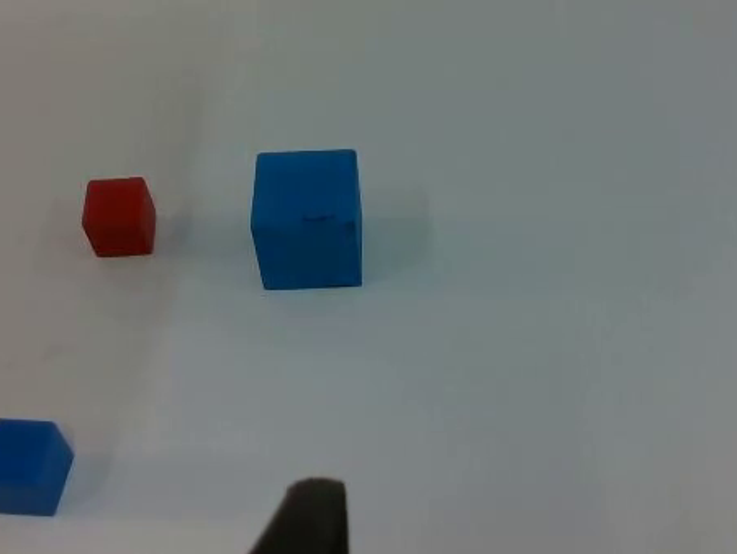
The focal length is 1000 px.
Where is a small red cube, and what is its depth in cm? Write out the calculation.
Position in the image: (120, 207)
Edge pixels: (118, 179), (118, 256)
Span in pixels = 256 - 179 = 77 px
Real span ≈ 4.0 cm
Distance from the camera = focal length * real span / span in pixels = 1000 * 4.0 / 77 = 51.9 cm
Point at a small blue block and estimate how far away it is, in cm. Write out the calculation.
Position in the image: (305, 223)
Edge pixels: (303, 151), (308, 287)
Span in pixels = sqrt((308 - 303)^2 + (287 - 151)^2) = 136 px
Real span ≈ 6.7 cm
Distance from the camera = focal length * real span / span in pixels = 1000 * 6.7 / 136 = 49.3 cm
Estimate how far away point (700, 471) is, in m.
0.428
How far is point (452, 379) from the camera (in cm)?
46.2
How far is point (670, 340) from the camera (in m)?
0.472
